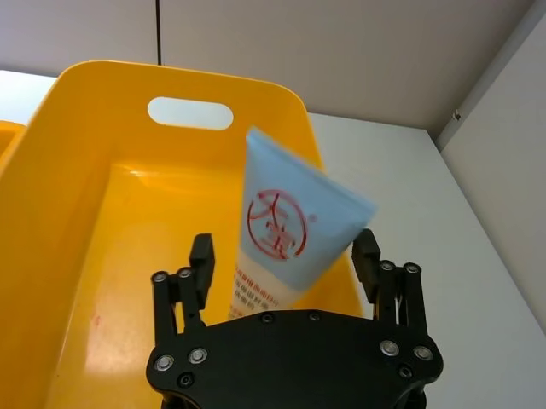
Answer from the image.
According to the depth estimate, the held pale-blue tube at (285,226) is 16 cm from the camera.
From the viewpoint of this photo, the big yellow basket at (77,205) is 26 cm away.
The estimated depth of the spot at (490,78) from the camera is 39 cm.
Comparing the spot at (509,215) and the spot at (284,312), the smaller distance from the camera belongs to the spot at (284,312).
